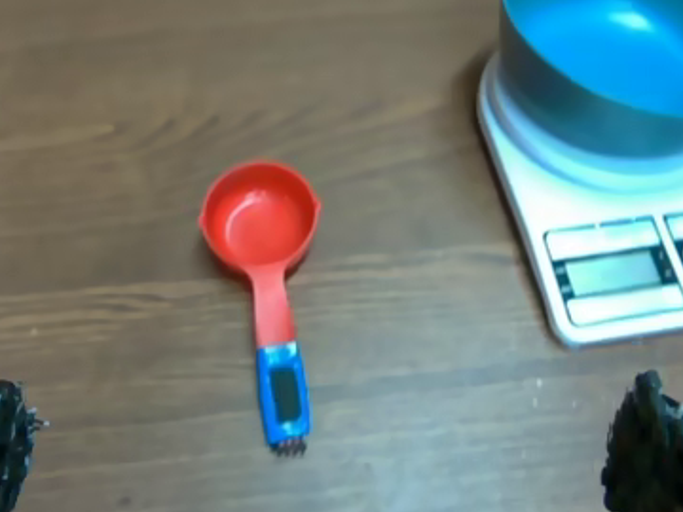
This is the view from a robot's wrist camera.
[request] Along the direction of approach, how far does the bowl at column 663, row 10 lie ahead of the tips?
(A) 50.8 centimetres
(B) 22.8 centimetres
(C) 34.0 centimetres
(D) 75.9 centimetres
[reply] C
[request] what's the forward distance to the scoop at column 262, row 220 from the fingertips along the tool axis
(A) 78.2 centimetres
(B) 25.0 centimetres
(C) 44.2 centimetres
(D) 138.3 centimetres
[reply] B
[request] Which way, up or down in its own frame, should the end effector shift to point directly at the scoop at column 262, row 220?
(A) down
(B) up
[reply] A
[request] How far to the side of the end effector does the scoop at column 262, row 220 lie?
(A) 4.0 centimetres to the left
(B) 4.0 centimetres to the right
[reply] A
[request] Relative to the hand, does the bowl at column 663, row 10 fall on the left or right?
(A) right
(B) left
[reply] A
